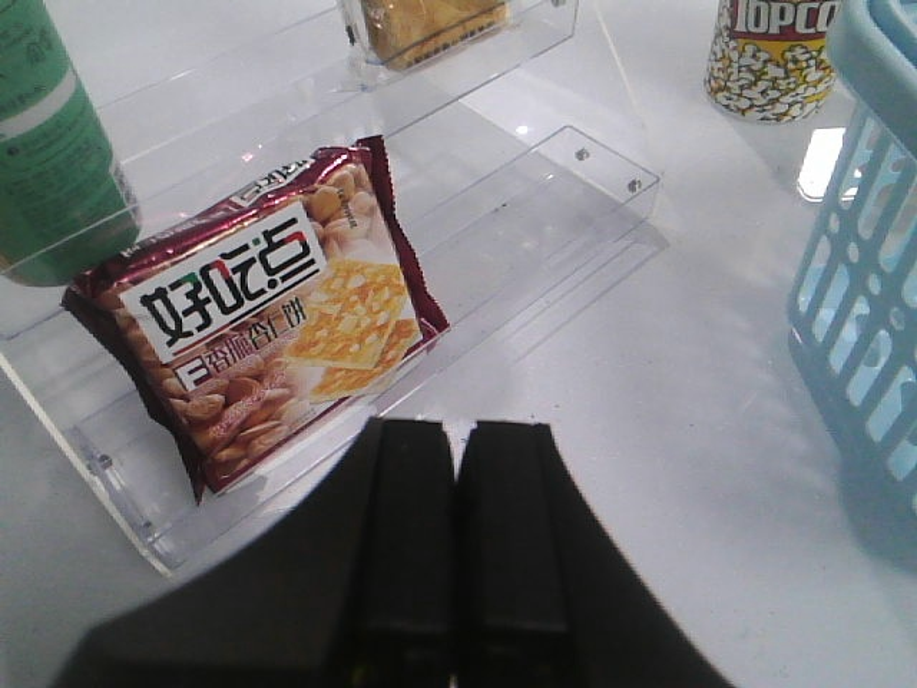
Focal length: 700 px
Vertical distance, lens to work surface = 32.2 cm
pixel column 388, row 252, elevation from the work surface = 8.1 cm
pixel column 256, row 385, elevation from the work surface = 6.2 cm
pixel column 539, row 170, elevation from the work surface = 0.0 cm
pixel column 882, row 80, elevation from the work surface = 18.0 cm
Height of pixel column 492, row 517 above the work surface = 23.7 cm
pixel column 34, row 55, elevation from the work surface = 19.5 cm
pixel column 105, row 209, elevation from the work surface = 12.8 cm
